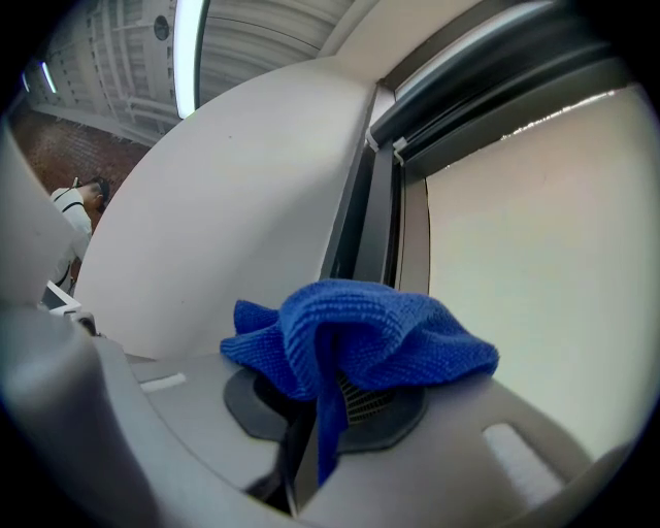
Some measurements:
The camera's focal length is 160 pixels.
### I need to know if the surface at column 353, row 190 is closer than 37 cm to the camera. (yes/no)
Yes

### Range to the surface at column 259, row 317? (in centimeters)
The depth of the surface at column 259, row 317 is 8.8 cm.

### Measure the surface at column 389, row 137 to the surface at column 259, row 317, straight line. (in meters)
Measured in 3D, the distance from the surface at column 389, row 137 to the surface at column 259, row 317 is 0.248 m.

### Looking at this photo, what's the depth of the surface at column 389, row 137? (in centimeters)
The depth of the surface at column 389, row 137 is 16.9 cm.

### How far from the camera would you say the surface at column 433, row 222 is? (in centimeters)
The depth of the surface at column 433, row 222 is 17.7 cm.

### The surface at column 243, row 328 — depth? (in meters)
From the lens, the surface at column 243, row 328 is about 0.088 m away.

